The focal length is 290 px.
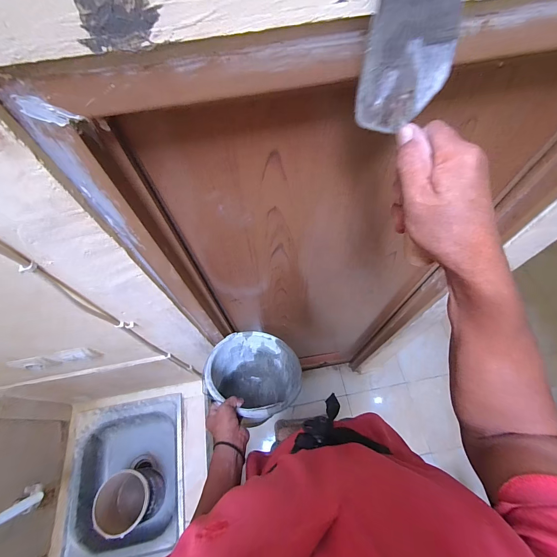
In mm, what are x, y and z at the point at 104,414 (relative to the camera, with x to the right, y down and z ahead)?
(-655, 512, 1082)

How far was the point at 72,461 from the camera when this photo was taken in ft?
3.330

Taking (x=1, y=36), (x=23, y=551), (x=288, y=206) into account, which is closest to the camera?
(x=1, y=36)

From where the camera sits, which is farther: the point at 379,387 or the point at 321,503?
the point at 379,387

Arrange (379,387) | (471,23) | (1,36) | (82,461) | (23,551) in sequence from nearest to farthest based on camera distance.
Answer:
(1,36), (471,23), (23,551), (82,461), (379,387)

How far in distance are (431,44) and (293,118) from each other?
0.153 meters

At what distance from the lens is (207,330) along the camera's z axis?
0.774 meters

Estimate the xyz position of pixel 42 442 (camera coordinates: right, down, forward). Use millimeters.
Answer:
(-789, 548, 960)

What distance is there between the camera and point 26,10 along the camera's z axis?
0.178 m

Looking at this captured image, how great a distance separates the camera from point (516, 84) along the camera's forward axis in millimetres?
334

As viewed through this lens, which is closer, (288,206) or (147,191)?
(147,191)

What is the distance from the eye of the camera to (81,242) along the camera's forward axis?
365mm

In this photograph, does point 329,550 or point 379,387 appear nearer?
point 329,550

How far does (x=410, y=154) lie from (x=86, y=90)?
0.891 ft

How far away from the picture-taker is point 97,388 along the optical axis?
42.29 inches

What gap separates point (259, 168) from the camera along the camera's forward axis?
0.390 meters

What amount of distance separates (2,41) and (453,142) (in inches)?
12.88

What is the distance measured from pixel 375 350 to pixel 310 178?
43.93 inches

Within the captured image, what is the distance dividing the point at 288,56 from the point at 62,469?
136.8 centimetres

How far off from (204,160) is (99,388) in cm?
107.3

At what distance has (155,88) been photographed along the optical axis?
237mm

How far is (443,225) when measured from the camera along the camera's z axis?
0.757 feet

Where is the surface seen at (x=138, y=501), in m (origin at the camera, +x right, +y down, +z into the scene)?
(-0.502, 0.796, 1.025)
